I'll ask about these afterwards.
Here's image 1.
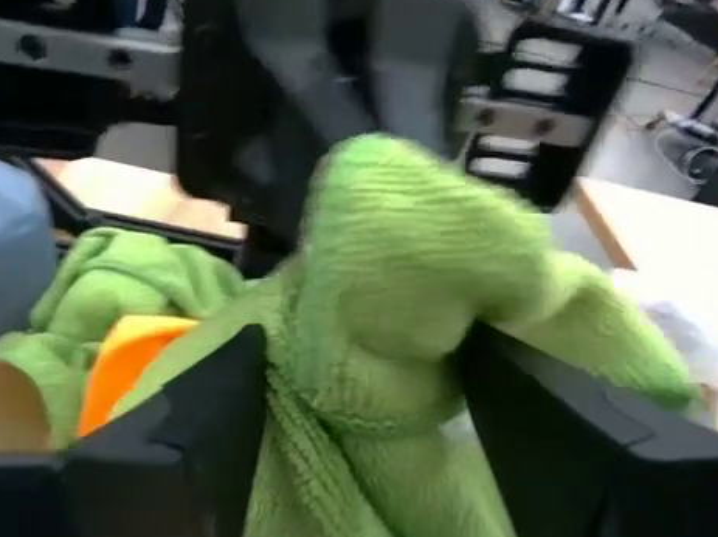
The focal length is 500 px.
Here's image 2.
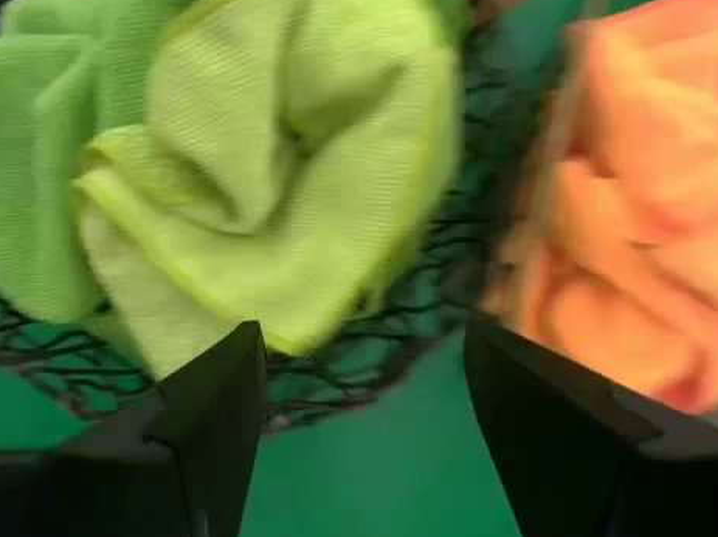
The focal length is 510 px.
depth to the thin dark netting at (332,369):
277 millimeters
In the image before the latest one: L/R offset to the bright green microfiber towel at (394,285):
right: 3 millimeters
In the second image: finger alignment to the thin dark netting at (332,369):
left: 1 millimeter / down: 94 millimeters
